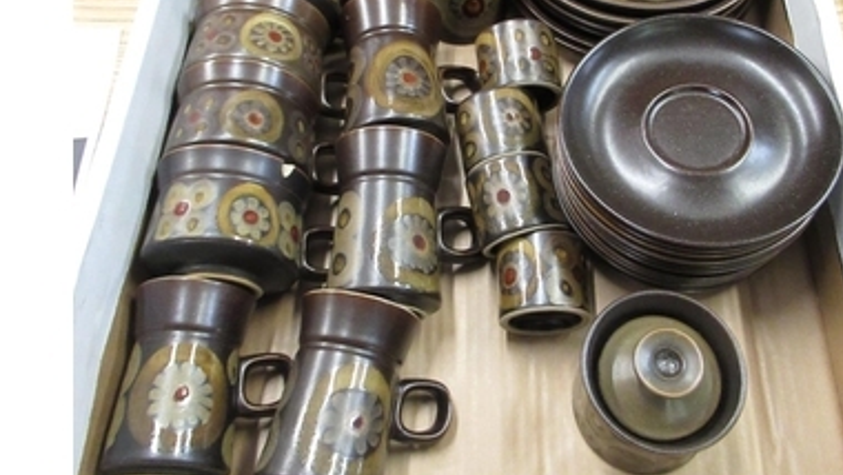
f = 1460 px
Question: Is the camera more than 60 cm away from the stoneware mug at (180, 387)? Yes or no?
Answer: yes

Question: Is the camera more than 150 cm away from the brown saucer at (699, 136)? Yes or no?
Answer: no

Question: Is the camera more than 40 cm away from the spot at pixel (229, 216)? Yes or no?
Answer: yes

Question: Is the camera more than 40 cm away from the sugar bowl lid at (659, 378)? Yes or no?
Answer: yes

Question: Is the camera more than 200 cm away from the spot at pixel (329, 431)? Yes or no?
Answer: no

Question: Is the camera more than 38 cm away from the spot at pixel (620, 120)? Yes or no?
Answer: yes

